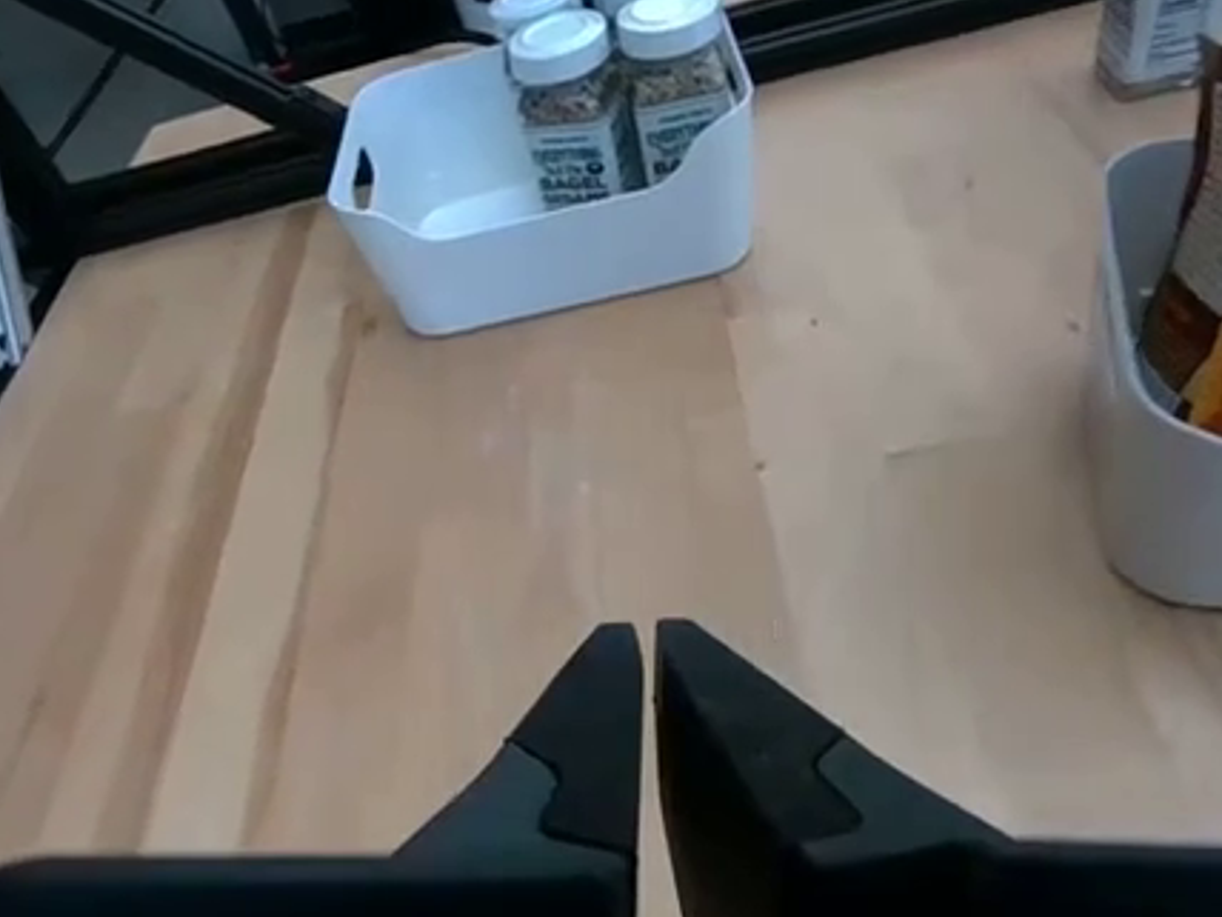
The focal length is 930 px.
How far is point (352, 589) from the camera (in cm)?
37.5
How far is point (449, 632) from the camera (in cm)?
34.8
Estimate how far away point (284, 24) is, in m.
2.564
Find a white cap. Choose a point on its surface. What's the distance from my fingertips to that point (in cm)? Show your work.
Where the fingertips would meet: pixel (643, 656), depth ≈ 10.9 cm
White cap: pixel (558, 47), depth ≈ 40.1 cm
Ahead = object depth − fingertip depth = 40.1 − 10.9 = 29.2 cm
Right of the fingertips ≈ -0.9 cm
Down from the fingertips ≈ -21.6 cm
Total distance = √(ahead² + right² + down²) = √(29.2² + (-0.9)² + (-21.6)²) = 36.3 cm
